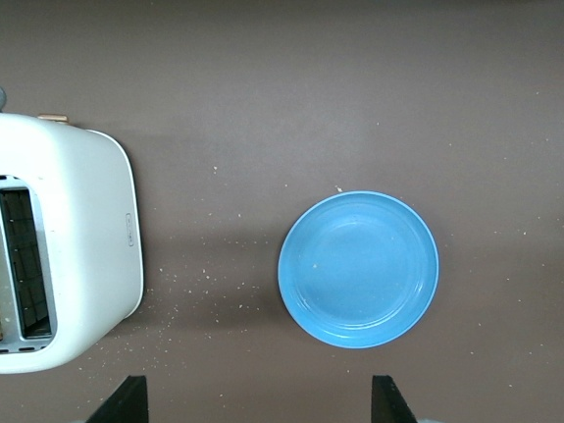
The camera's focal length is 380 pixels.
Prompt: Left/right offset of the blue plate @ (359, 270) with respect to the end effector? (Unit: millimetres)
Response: 105 mm to the right, more or less.

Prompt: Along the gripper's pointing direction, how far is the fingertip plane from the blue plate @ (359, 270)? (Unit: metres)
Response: Approx. 0.321 m.

